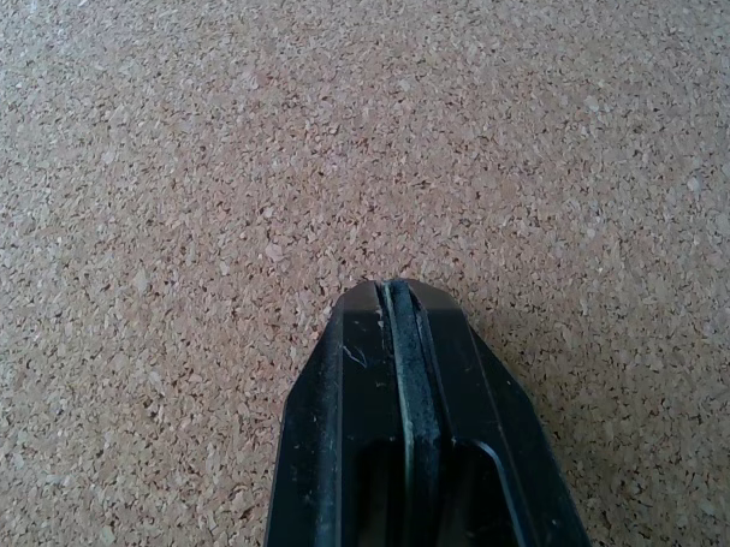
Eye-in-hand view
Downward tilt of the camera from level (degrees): 71
